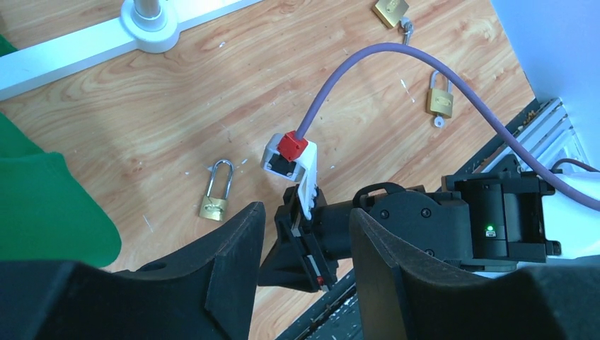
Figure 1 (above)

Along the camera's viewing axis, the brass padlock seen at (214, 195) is 37.3 cm out.
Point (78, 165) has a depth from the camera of 32.3 cm.
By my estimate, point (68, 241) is 19.1 cm from the camera.
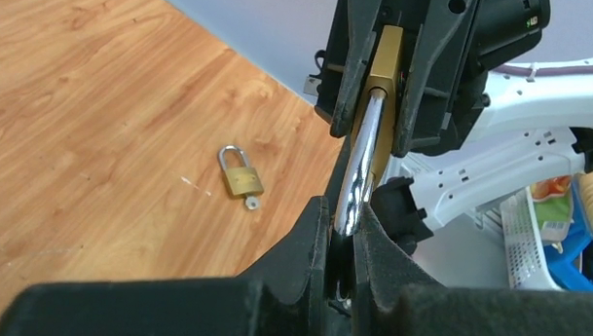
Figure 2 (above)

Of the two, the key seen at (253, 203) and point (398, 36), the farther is the key seen at (253, 203).
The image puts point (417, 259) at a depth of 68.4 cm.
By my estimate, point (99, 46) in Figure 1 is 31.9 cm from the camera.
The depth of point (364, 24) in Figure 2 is 17.0 cm.
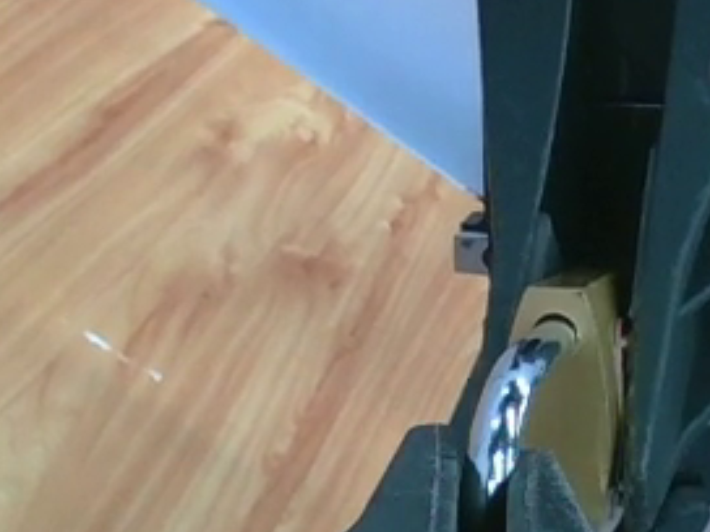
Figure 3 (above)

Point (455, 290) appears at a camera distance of 71.8 cm.
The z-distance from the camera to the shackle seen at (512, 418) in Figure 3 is 15.0 cm.
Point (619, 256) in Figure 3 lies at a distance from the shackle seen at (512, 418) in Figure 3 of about 7.1 cm.
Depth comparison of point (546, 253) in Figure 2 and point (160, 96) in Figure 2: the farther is point (546, 253) in Figure 2.
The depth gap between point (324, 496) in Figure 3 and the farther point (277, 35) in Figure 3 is 30.5 cm.
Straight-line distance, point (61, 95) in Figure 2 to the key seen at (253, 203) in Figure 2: 26.3 cm.
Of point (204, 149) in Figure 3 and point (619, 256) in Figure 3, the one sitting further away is point (204, 149) in Figure 3.
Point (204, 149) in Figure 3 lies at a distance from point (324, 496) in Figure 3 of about 23.4 cm.
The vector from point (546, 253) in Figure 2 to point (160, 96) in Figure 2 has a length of 70.6 cm.
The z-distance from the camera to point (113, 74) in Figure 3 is 69.6 cm.
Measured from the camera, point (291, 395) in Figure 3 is 59.9 cm away.
